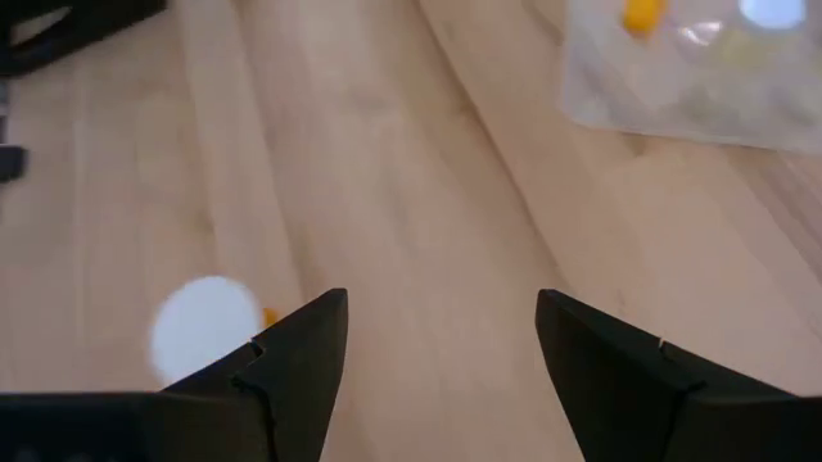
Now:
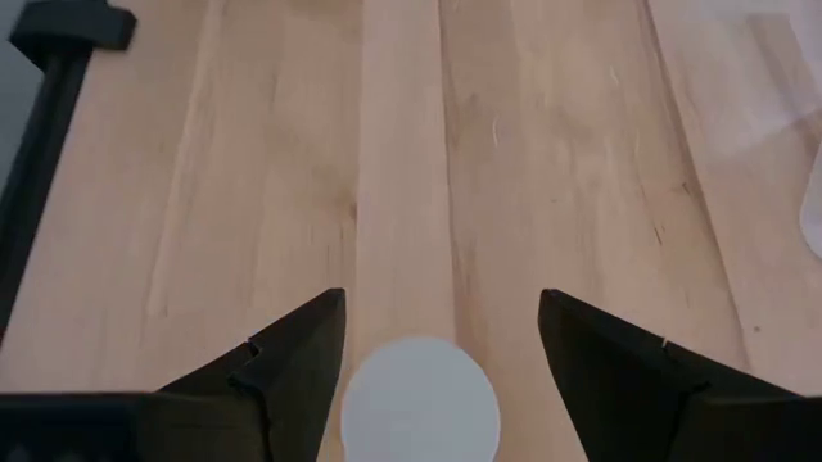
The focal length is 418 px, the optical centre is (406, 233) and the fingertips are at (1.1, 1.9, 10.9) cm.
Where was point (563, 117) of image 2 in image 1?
[354, 95]
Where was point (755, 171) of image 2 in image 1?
[513, 69]
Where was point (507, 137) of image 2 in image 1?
[313, 127]
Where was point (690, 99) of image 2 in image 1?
[453, 40]
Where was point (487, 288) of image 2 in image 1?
[319, 248]
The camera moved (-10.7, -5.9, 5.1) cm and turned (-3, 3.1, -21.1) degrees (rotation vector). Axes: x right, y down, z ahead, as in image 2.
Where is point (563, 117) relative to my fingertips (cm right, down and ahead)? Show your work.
In image 1: (354, 95)
Lens distortion: small
With the camera's turn undone = (354, 95) rotated by (3, -3.1, 21.1) degrees = (389, 56)
Disparity in x = 389 - 563 = -174 px
Pixels from centre = 389 - 406 = -17 px
Depth = (focal length * move right - pixels from centre * move ahead) / disparity = (418 * (-10.7) - (-17) * 5.1) / (-174) = (-4472.6 - (-86.7)) / (-174) = -4385.9 / (-174) = 25.2 cm
Right of the camera = (x - centre x) * depth / focal length = (563 - 406) * 25.2 / 418 = 9.5 cm
Down from the camera = (y - centre y) * depth / focal length = (117 - 233) * 25.2 / 418 = -7.0 cm
From the fingertips = (right, down, depth) - fingertips = (9.5, -7.0, 25.2) - (1.1, 1.9, 10.9) = (8.4, -8.9, 14.3) cm
Would closing now pinch that exact spot? no
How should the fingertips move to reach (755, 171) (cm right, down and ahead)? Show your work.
In image 1: (513, 69)
Lens distortion: small
With the camera's turn undone = (513, 69) rotated by (3, -3.1, 21.1) degrees = (547, 93)
Disparity in x = 547 - 755 = -208 px
Pixels from centre = 547 - 406 = 141 px
Depth = (focal length * move right - pixels from centre * move ahead) / disparity = (418 * (-10.7) - 141 * 5.1) / (-208) = (-4472.6 - 719.1) / (-208) = -5191.7 / (-208) = 25.0 cm
Right of the camera ≈ 21.2 cm
Down from the camera ≈ -3.8 cm
From the fingertips = (right, down, depth) - fingertips = (21.2, -3.8, 25.0) - (1.1, 1.9, 10.9) = (20.1, -5.7, 14.1) cm
Would closing now pinch that exact spot? no
